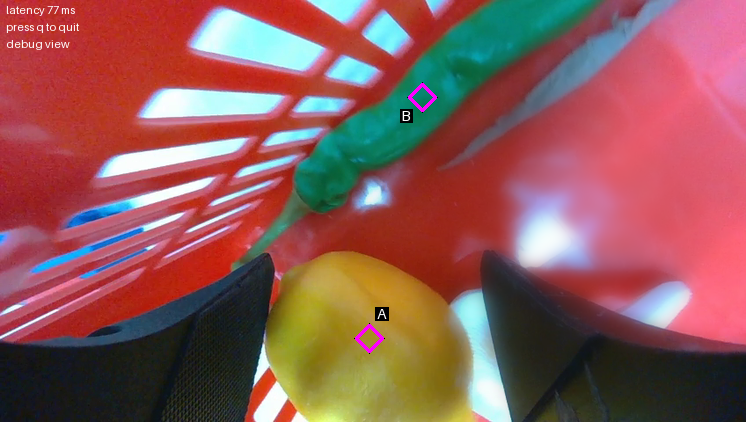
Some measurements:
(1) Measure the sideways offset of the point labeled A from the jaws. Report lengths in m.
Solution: 0.003 m left
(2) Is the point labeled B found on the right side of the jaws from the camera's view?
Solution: yes
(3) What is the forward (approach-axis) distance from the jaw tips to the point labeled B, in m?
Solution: 0.041 m
